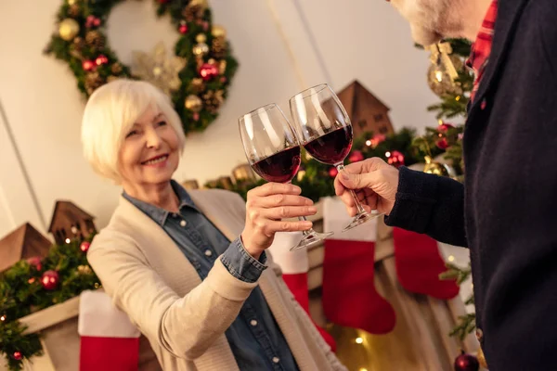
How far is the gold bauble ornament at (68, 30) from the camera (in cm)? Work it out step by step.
Endpoints: (68, 18), (68, 40)
Real size ≈ 10.4 cm
Apparent size = 40 - 18 = 22 px
Focal length ≈ 600 px
Distance from the camera = focal length * real size / apparent size = 600 * 10.4 / 22 = 283.6 cm
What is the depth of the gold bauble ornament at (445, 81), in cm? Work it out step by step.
Endpoints: (453, 56), (453, 95)
Real size ≈ 13.9 cm
Apparent size = 95 - 56 = 39 px
Distance from the camera = focal length * real size / apparent size = 600 * 13.9 / 39 = 213.8 cm
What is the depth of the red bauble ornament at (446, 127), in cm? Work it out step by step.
Endpoints: (438, 131), (451, 124)
Real size ≈ 5.3 cm
Apparent size = sqrt((451 - 438)^2 + (131 - 124)^2) = 15 px
Distance from the camera = focal length * real size / apparent size = 600 * 5.3 / 15 = 212.0 cm
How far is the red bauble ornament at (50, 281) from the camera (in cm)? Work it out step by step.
Endpoints: (49, 270), (49, 289)
Real size ≈ 6.4 cm
Apparent size = 289 - 270 = 19 px
Distance from the camera = focal length * real size / apparent size = 600 * 6.4 / 19 = 202.1 cm
